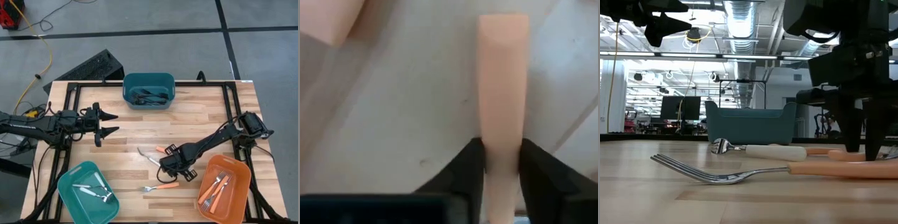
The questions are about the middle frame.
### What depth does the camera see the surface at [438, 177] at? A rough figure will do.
Approximately 7 cm.

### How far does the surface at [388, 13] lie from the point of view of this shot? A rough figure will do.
Approximately 9 cm.

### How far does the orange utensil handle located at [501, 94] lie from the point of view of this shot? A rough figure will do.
Approximately 8 cm.

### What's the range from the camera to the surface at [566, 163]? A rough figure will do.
Approximately 10 cm.

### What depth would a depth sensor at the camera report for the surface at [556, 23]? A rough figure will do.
Approximately 8 cm.

